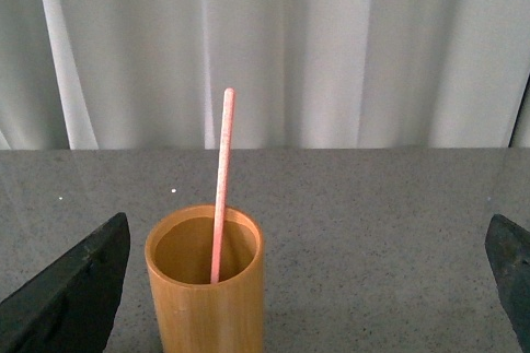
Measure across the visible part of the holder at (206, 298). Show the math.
Real span ≈ 7.7 cm
Edges: (152, 294), (263, 294)
Apparent span = 263 - 152 = 111 px
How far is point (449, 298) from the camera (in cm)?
41.8
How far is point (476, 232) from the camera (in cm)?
49.7
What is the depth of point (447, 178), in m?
0.587
